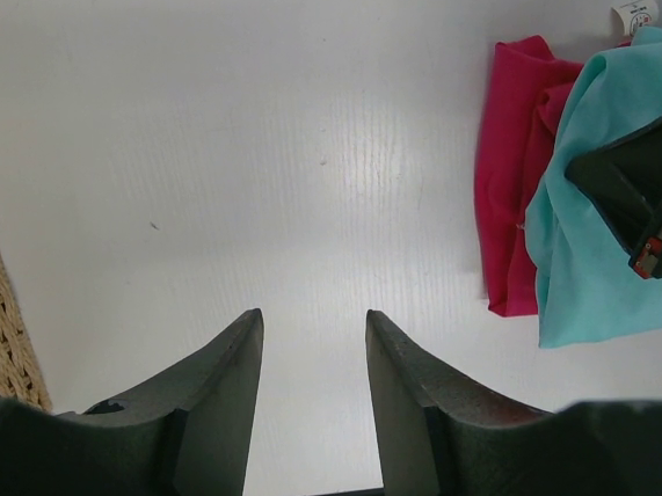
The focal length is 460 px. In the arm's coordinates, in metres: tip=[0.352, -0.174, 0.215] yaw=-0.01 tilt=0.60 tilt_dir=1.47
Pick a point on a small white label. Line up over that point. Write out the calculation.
Small white label: at (638, 14)
Going straight down, the gripper lands at: (300, 211)
Error right in the picture ≈ 0.236 m
Error up in the picture ≈ 0.135 m
Picture right, in the arm's axes = (cos(yaw), sin(yaw)) = (cos(-0.01), sin(-0.01)) = (1.000, -0.010)
Picture up, in the arm's axes = (-sin(yaw), cos(yaw)) = (0.010, 1.000)
Move = error right × picture right + error up × picture up = 0.236 × (1.000, -0.010) + 0.135 × (0.010, 1.000) = (0.237, 0.133) m
New position = tip + move = (0.352, -0.174) + (0.237, 0.133) = (0.589, -0.041) m
Distance to move = √(0.237² + 0.133²) = 0.272 m
Lined up already (within 0.02 m)? 0.272 ≥ 0.02, so no
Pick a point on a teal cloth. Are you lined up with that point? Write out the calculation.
Teal cloth: at (591, 299)
Going straight down, the gripper lands at: (300, 211)
Error right in the picture ≈ 0.175 m
Error up in the picture ≈ -0.040 m
Picture right, in the arm's axes = (cos(yaw), sin(yaw)) = (cos(-0.01), sin(-0.01)) = (1.000, -0.010)
Picture up, in the arm's axes = (-sin(yaw), cos(yaw)) = (0.010, 1.000)
Move = error right × picture right + error up × picture up = 0.175 × (1.000, -0.010) + (-0.040) × (0.010, 1.000) = (0.175, -0.042) m
New position = tip + move = (0.352, -0.174) + (0.175, -0.042) = (0.527, -0.216) m
Distance to move = √(0.175² + (-0.042)²) = 0.180 m
Lined up (within 0.02 m)? 0.180 ≥ 0.02, so no
